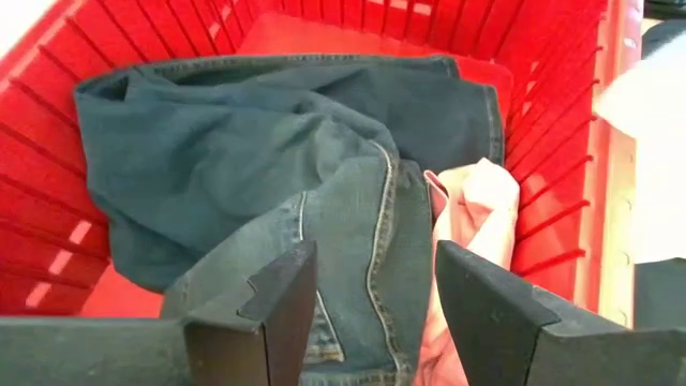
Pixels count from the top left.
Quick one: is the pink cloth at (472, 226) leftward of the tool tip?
no
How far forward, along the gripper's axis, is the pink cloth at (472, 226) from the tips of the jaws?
around 18.6 cm
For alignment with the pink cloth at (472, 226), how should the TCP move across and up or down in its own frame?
10.2 cm to the right; 7.6 cm down
